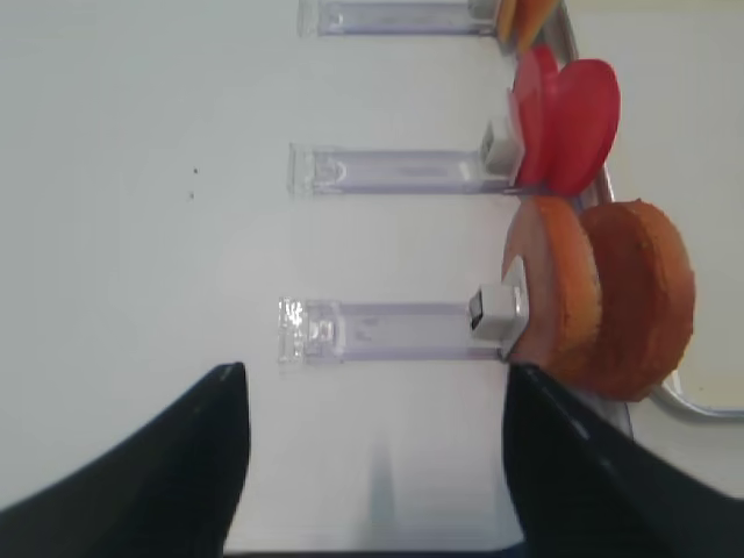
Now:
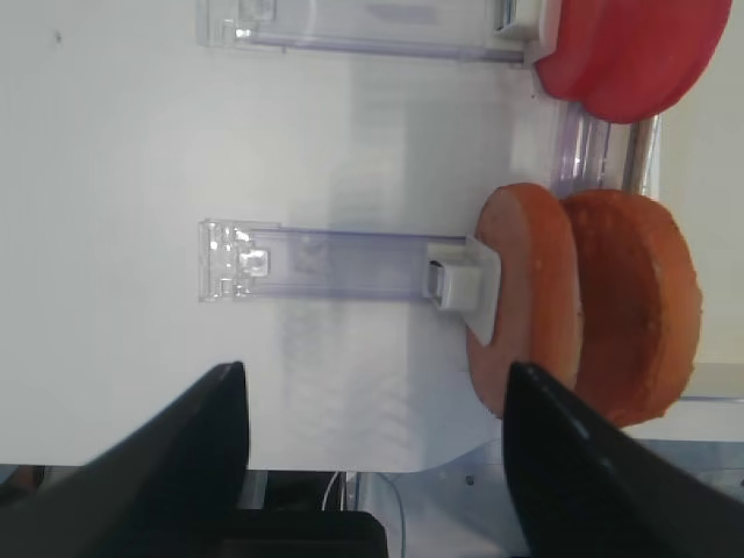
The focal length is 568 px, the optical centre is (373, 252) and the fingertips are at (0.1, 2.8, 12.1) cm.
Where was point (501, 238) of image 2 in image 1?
[523, 245]
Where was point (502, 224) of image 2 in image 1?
[523, 234]
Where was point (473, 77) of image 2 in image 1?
[476, 203]
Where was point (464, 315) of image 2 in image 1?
[503, 343]
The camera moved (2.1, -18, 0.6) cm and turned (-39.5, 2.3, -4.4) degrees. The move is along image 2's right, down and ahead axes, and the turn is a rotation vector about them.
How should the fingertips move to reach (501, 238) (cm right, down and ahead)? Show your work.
In image 1: (523, 245)
Lens distortion: small
With the camera's turn undone = (523, 245) rotated by (39.5, -2.3, 4.4) degrees = (557, -208)
Disparity in y = -208 - 238 = -446 px
Pixels from centre = -208 - 252 = -460 px
Depth = (focal length · move down - pixels from centre · move ahead) / disparity = (568 · (-18) - (-460) · 0.6) / (-446) = (-10224 - (-276)) / (-446) = -9948 / (-446) = 22.3 cm
Right of the camera = (x - centre x) · depth / focal length = (501 - 373) · 22.3 / 568 = 5.0 cm
Down from the camera = (y - centre y) · depth / focal length = (238 - 252) · 22.3 / 568 = -0.5 cm
Offset = (right, down, depth) - fingertips = (5.0, -0.5, 22.3) - (0.1, 2.8, 12.1) = (4.9, -3.3, 10.2) cm
If I closed now, would that point be between the fingertips? no
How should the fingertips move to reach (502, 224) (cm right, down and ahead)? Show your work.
In image 1: (523, 234)
Lens distortion: small
With the camera's turn undone = (523, 234) rotated by (39.5, -2.3, 4.4) degrees = (561, -226)
Disparity in y = -226 - 224 = -450 px
Pixels from centre = -226 - 252 = -478 px
Depth = (focal length · move down - pixels from centre · move ahead) / disparity = (568 · (-18) - (-478) · 0.6) / (-450) = (-10224 - (-286.8)) / (-450) = -9937.2 / (-450) = 22.1 cm
Right of the camera = (x - centre x) · depth / focal length = (502 - 373) · 22.1 / 568 = 5.0 cm
Down from the camera = (y - centre y) · depth / focal length = (224 - 252) · 22.1 / 568 = -1.1 cm
Offset = (right, down, depth) - fingertips = (5.0, -1.1, 22.1) - (0.1, 2.8, 12.1) = (4.9, -3.9, 10.0) cm
If I closed now, would that point be between the fingertips? no
